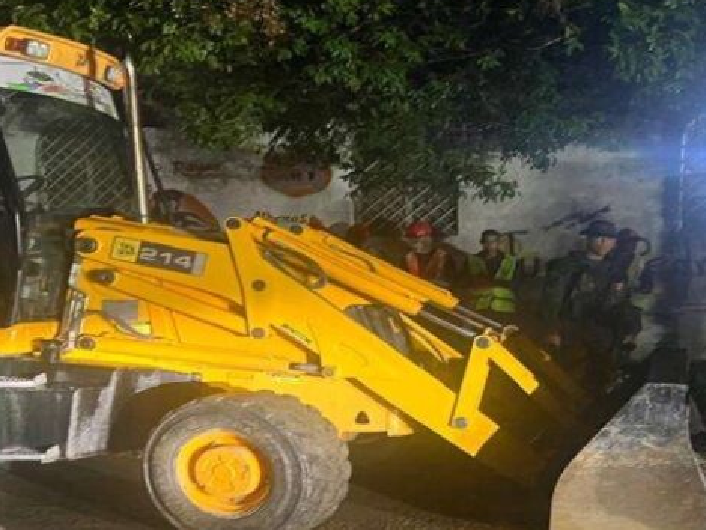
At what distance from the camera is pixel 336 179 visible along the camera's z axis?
13440mm

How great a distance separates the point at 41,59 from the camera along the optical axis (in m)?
6.58

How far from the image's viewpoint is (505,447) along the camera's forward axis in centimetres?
642

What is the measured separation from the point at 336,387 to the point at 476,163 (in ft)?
17.2

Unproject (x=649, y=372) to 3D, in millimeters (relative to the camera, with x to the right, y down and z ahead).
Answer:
(1587, 574, 6596)

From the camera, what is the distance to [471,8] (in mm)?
8809

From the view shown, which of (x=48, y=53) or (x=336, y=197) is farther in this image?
(x=336, y=197)

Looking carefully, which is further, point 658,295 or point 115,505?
point 658,295

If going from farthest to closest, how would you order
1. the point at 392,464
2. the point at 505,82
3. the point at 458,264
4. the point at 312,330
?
the point at 458,264 → the point at 505,82 → the point at 392,464 → the point at 312,330

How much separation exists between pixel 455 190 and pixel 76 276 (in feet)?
18.5

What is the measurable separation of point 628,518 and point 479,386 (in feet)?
3.33

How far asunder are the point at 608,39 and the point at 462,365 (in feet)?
9.65

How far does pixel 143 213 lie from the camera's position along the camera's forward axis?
692cm

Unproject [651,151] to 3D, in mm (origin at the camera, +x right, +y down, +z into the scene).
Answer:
(3109, -1198, 12957)

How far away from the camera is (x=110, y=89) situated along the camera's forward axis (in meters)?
7.26

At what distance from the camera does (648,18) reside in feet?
24.1

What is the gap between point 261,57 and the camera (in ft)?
29.4

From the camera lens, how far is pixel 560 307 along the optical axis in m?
10.6

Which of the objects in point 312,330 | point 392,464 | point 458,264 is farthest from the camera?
point 458,264

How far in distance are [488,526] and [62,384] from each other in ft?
7.69

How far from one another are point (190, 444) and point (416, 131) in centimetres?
416

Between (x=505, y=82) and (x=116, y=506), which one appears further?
(x=505, y=82)

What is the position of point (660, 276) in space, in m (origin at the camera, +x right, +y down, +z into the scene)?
(3.23, 0.11, 12.99)
